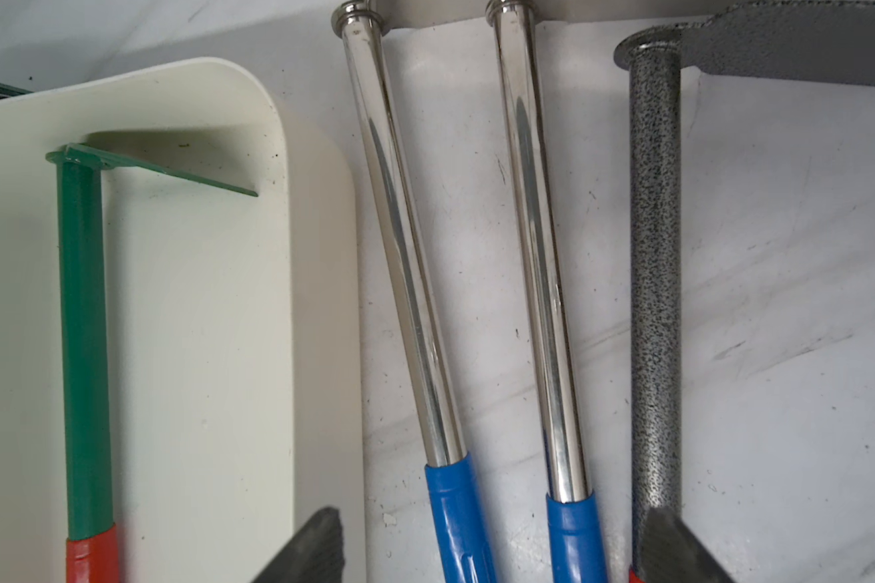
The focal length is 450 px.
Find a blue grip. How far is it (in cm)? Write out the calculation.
Location: (452, 481)
Edges: (444, 576), (493, 566)
Apparent size = √((493 - 444)² + (576 - 566)²) = 50 px
Physical size ≈ 2.6 cm
Depth = focal length × physical size / apparent size = 450 × 2.6 / 50 = 23.4 cm
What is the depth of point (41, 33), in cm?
35.6
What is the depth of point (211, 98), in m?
0.25
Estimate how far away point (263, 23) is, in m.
0.30
